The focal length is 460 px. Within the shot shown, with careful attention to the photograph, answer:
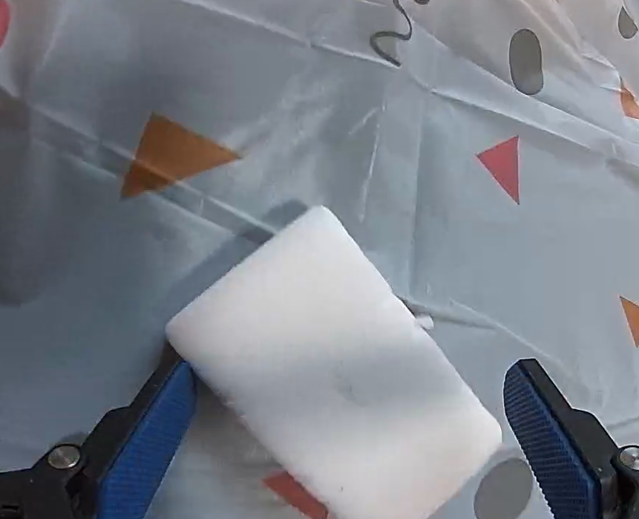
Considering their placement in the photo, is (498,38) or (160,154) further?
(498,38)

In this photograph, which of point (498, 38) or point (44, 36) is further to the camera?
point (498, 38)

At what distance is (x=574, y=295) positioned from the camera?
177mm

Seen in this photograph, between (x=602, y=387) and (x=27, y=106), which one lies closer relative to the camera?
(x=27, y=106)

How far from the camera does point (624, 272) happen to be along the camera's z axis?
7.49 inches

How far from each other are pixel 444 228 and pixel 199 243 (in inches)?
3.31

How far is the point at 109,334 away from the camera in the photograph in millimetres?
121

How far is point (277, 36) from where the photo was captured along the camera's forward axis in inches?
4.83

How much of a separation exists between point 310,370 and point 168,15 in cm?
10.4

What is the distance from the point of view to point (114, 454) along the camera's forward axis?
0.08 meters

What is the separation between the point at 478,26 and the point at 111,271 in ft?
0.53

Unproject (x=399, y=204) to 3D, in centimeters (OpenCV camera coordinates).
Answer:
(2.7, -1.8, 15.2)

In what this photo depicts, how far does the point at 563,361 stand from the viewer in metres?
0.17

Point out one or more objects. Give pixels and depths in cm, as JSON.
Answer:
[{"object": "white sponge block", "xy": [335, 372], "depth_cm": 12.2}, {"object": "desk", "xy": [278, 30], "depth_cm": 12.2}]

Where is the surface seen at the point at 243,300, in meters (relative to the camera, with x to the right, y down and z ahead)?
(-0.020, 0.011, 0.119)

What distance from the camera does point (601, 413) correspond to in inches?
6.94

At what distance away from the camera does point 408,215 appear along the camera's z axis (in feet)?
0.50

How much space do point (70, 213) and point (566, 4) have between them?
0.24m
